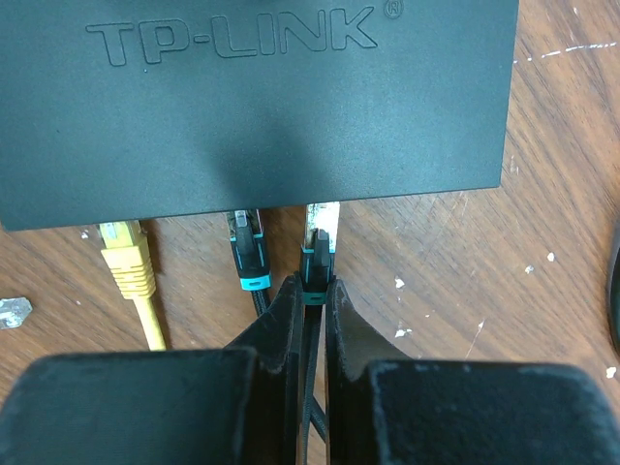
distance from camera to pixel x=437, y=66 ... 107 mm.
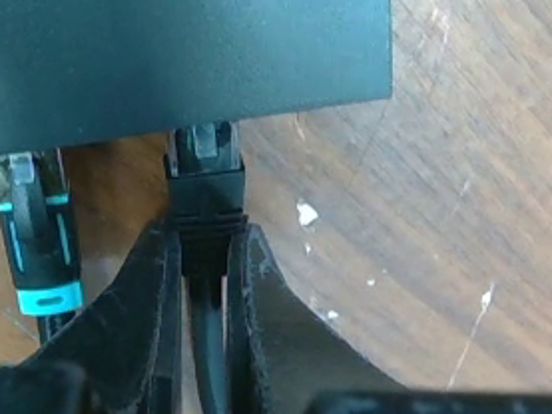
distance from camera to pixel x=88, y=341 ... 89 mm.
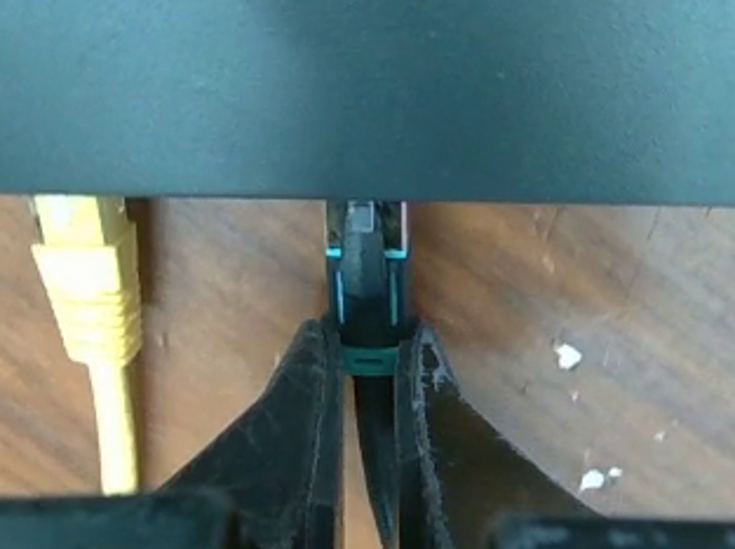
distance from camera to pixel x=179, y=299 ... 157 mm.
